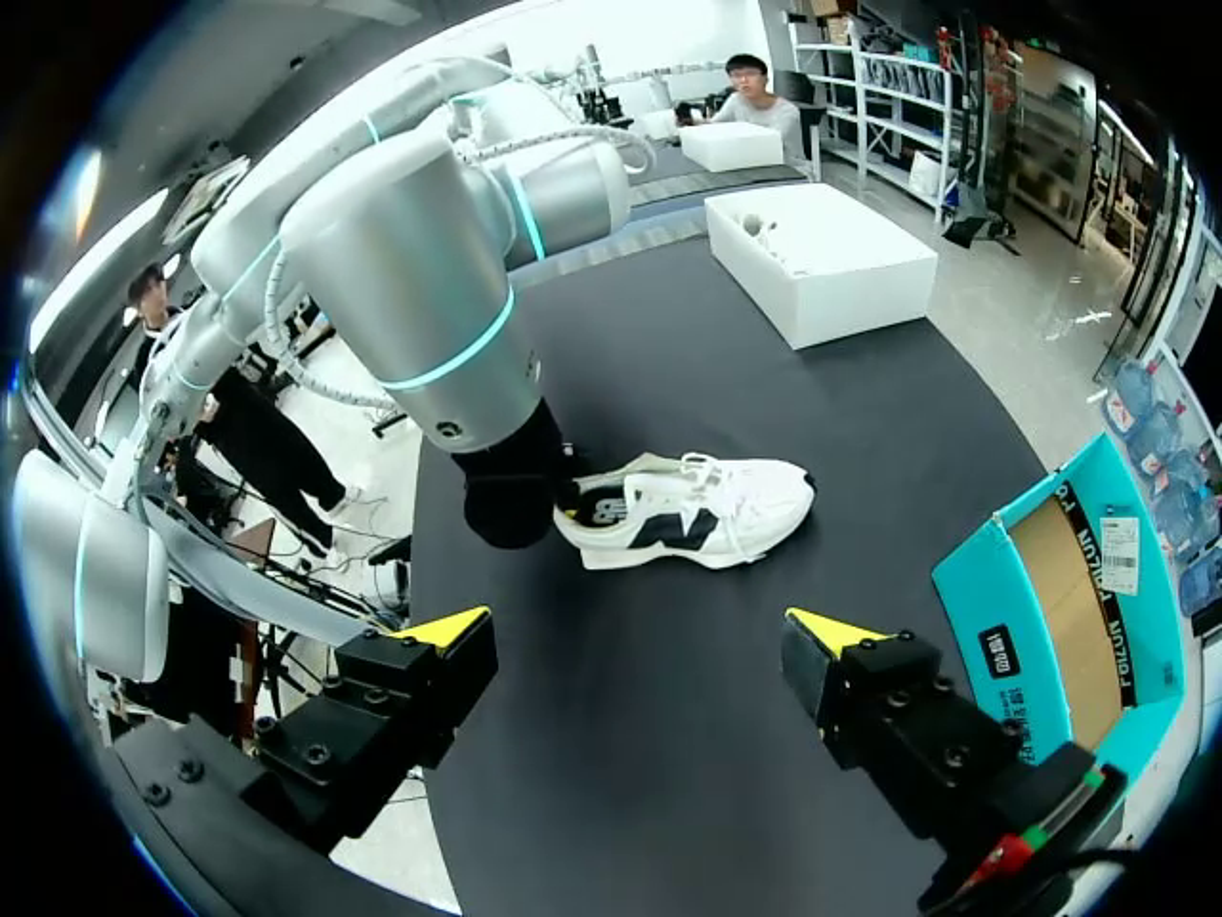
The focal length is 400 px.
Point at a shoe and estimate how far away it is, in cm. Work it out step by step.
Location: (697, 507)
Edge pixels: (684, 455), (684, 556)
Size in pixels = 556 - 455 = 101 px
Actual size: about 10.7 cm
Depth = focal length * actual size / size in pixels = 400 * 10.7 / 101 = 42.4 cm
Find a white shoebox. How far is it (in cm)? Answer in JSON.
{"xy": [833, 272], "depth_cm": 47.5}
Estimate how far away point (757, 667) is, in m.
0.375
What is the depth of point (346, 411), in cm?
231.2
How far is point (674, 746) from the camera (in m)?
0.347
